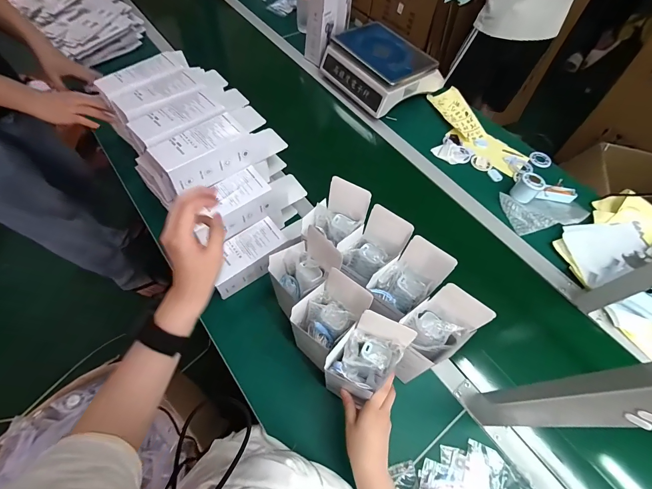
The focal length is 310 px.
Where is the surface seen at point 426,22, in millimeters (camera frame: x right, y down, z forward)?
(473, -1043, 1466)

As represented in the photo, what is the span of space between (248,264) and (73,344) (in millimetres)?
1601

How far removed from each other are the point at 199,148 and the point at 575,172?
1.606 metres

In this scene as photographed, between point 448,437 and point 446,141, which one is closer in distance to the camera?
point 448,437

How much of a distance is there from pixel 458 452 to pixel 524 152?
0.788 meters

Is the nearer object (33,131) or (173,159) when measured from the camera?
(173,159)

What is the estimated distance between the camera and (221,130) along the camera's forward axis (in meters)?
0.567

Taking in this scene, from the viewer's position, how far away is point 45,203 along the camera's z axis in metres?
0.950

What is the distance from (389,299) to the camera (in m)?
0.496

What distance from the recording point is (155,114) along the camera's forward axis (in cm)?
56.7

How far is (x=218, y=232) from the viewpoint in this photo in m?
0.348

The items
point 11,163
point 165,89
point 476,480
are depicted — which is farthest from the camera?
point 11,163

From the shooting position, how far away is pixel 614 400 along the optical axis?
0.298 metres

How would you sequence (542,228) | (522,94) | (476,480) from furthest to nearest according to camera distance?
(522,94) → (542,228) → (476,480)

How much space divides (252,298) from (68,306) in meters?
1.451

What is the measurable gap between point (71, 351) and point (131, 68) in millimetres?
1612

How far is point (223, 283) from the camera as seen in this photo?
1.907 feet

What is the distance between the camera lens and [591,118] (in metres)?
1.645

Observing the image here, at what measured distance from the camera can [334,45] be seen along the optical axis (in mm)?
932

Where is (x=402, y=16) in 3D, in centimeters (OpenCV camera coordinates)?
(37.3, -111.3, 152.1)

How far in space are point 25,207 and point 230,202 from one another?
76.5cm

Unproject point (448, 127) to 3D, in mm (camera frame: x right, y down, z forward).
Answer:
(360, -345, 916)
